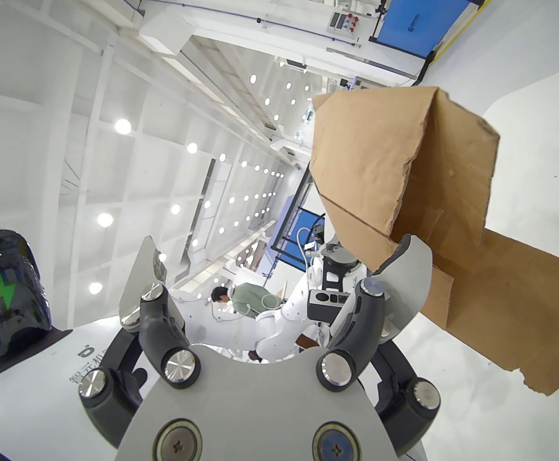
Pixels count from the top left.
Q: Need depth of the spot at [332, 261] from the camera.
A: It's about 0.38 metres away.
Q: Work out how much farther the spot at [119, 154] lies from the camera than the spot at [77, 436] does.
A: It's 2.94 metres deeper.
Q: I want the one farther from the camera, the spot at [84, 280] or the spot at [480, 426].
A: It's the spot at [84, 280].
